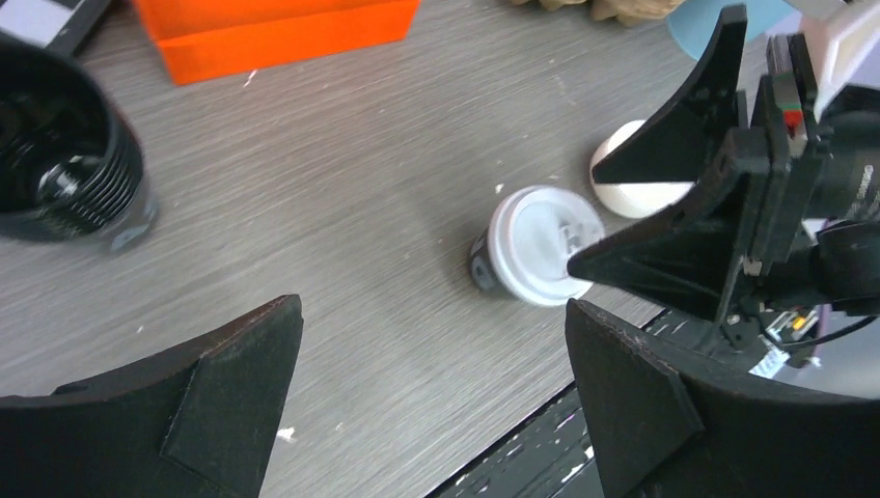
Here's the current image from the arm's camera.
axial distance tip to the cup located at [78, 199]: 6.9 centimeters
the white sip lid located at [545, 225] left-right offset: 7.8 centimeters right
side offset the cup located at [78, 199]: 16.6 centimeters left
